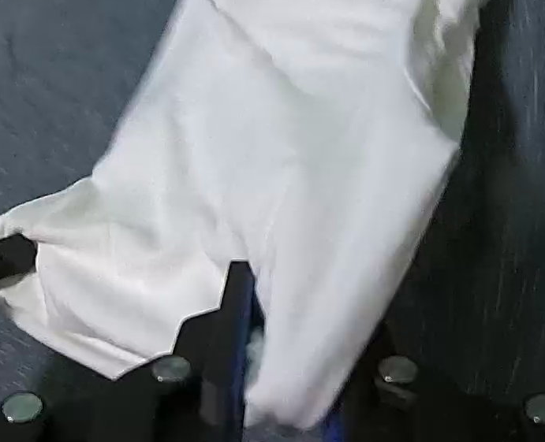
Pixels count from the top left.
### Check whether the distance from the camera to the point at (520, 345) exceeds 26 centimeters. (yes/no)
No

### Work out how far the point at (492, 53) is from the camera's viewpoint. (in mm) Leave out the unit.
225

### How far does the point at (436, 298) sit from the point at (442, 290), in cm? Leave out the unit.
0.4

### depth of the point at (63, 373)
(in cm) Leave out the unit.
32.2

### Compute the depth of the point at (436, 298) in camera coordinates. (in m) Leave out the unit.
0.206

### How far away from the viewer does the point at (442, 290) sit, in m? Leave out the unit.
0.206

